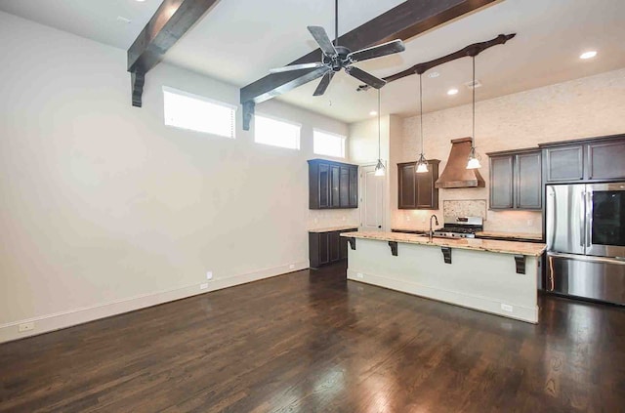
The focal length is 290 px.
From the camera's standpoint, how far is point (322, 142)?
752 centimetres

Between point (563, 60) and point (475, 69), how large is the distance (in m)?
1.23

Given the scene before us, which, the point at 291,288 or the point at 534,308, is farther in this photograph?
the point at 291,288

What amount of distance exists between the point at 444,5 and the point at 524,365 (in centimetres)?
349

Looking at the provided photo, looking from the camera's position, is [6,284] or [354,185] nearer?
[6,284]

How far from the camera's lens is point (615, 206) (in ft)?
14.3

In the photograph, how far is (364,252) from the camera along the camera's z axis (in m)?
5.58

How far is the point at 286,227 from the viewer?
6438 mm

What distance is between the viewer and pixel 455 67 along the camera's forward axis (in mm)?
4727

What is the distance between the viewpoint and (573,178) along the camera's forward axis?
15.4 feet

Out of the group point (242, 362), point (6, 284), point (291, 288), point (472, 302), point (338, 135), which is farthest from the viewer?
point (338, 135)

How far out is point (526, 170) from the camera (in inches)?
217

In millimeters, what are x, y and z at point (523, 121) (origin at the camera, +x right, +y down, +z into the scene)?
(4251, -1708, 5852)

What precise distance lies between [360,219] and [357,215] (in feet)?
0.45

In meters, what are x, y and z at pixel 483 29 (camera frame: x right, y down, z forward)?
(2.14, -2.21, 3.64)

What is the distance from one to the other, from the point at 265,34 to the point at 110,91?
7.57ft

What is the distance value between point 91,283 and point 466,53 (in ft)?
20.1

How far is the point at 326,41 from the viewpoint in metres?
2.48

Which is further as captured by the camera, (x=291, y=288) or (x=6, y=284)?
(x=291, y=288)

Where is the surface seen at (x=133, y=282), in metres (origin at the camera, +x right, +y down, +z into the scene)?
(-2.64, 1.12, 4.29)

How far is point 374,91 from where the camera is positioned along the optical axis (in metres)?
5.66

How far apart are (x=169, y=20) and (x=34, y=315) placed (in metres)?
3.79

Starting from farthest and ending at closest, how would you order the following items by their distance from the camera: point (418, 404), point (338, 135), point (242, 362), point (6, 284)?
1. point (338, 135)
2. point (6, 284)
3. point (242, 362)
4. point (418, 404)
